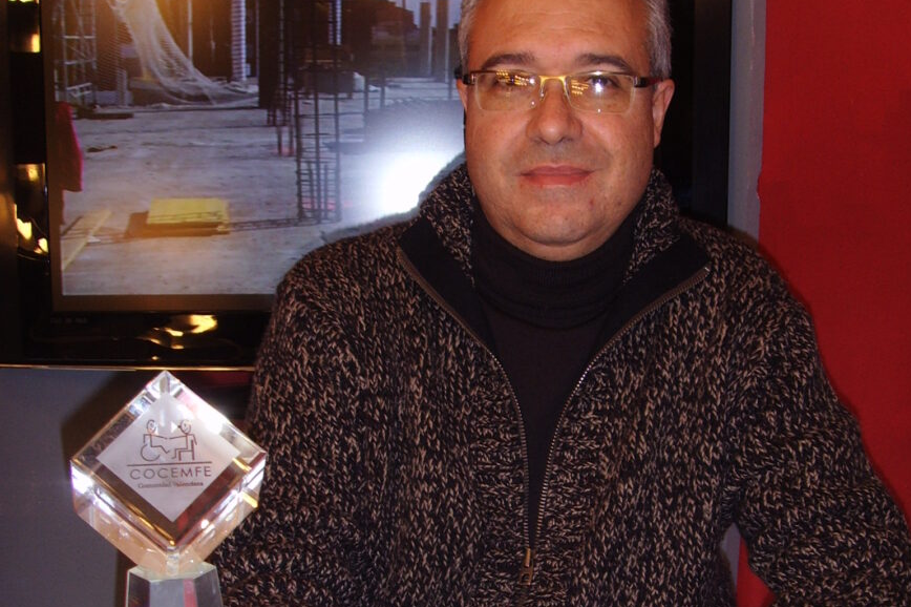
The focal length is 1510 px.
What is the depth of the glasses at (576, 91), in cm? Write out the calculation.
Opposite edges: (457, 80), (659, 83)
Actual span ≈ 15.8 cm
Span in the image = √((659 − 457)² + (83 − 80)²) = 202 px
Depth = focal length × actual span ÷ span in the image = 1510 × 15.8 ÷ 202 = 118.1 cm
